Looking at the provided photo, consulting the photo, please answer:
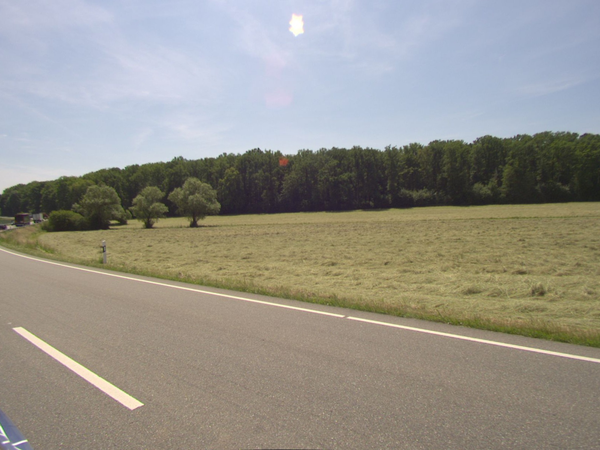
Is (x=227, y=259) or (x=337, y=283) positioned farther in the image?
(x=227, y=259)

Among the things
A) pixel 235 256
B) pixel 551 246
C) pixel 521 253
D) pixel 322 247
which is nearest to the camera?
pixel 521 253

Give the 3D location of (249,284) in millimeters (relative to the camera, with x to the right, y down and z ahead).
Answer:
(-2222, 2573, 16483)

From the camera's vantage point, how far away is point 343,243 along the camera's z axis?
36764mm

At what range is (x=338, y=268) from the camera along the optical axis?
63.9 feet

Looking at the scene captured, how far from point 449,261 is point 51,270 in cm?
1825

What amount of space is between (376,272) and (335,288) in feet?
13.3

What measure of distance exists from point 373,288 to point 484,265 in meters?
7.07

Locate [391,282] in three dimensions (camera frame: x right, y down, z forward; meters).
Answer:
(3.60, 2.21, 14.88)

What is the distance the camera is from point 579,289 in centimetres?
1177

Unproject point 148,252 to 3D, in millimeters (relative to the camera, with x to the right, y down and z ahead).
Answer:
(-15439, 2730, 37519)

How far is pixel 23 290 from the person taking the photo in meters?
9.43

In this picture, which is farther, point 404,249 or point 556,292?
point 404,249

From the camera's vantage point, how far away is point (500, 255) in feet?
66.9

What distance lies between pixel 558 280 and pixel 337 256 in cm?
1292

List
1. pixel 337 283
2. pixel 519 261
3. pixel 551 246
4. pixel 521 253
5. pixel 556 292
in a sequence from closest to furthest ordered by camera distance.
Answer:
pixel 556 292
pixel 337 283
pixel 519 261
pixel 521 253
pixel 551 246

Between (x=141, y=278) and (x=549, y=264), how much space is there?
56.5ft

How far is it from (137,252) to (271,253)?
18654 mm

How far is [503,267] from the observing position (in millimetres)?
17077

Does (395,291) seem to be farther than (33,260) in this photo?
No

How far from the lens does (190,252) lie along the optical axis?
35842 millimetres

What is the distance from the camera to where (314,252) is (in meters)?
27.8

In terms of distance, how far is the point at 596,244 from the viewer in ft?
79.7
